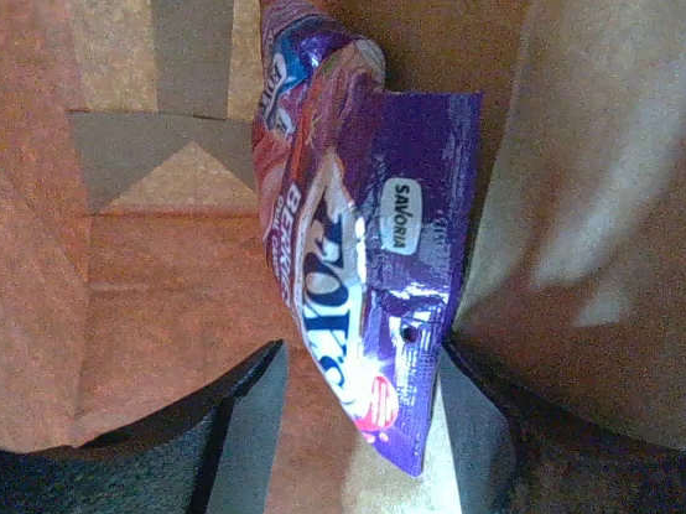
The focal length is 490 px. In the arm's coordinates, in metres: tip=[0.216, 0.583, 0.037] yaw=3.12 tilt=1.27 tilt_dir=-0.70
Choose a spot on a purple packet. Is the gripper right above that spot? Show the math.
Purple packet: pixel (365, 166)
Where the gripper would land: (363, 353)
Error right in the picture ≈ 0.022 m
Error up in the picture ≈ 0.054 m
Picture right, in the arm's axes = (cos(yaw), sin(yaw)) = (cos(3.12), sin(3.12)) = (-1.000, 0.022)
Picture up, in the arm's axes = (-sin(yaw), cos(yaw)) = (-0.022, -1.000)
Move = error right * picture right + error up * picture up = 0.022 * (-1.000, 0.022) + 0.054 * (-0.022, -1.000) = (-0.023, -0.054) m
New position = tip + move = (0.216, 0.583) + (-0.023, -0.054) = (0.193, 0.529) m
Length of the move = sqrt((-0.023)^2 + (-0.054)^2) = 0.059 m
Lined up (within 0.02 m)? 0.059 >= 0.02, so no
